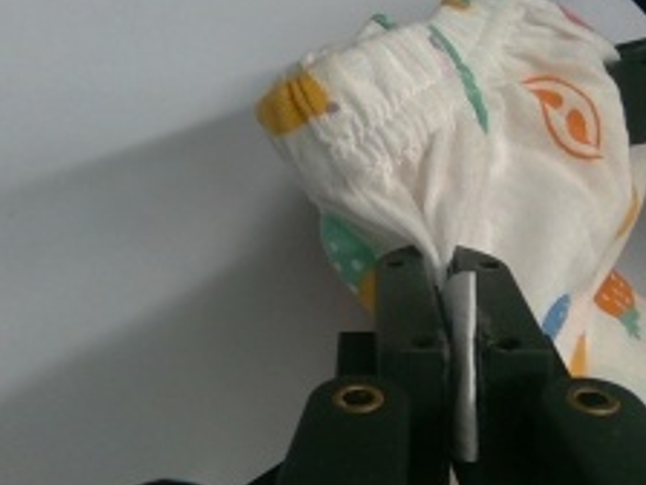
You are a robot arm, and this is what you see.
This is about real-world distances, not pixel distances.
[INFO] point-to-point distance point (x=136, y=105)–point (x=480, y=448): 13.2 cm
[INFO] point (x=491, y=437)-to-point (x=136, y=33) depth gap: 11.0 cm
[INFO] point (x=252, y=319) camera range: 15.1 cm
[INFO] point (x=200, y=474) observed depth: 12.7 cm
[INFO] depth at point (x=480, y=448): 7.6 cm
